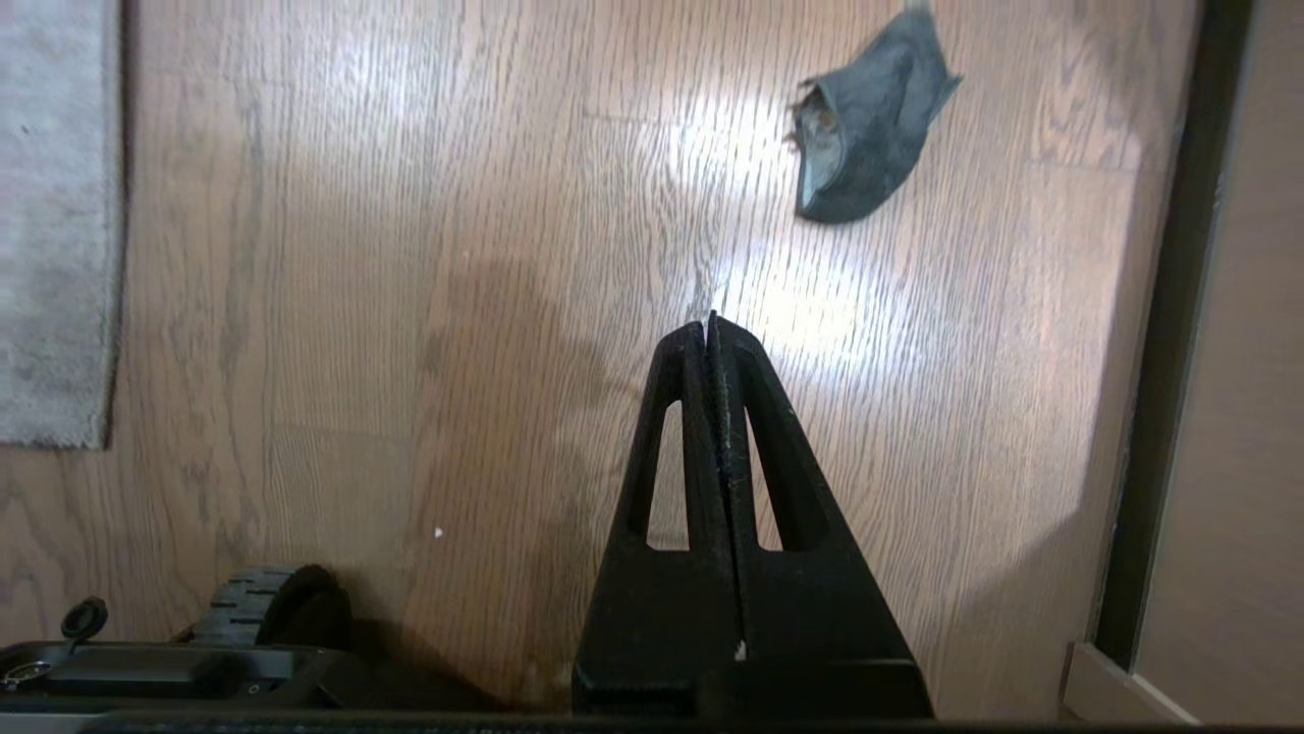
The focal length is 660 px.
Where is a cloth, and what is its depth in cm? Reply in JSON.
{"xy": [867, 118], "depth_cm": 48.9}
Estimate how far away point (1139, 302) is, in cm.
57.4
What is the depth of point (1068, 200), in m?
0.571
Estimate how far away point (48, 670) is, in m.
0.400
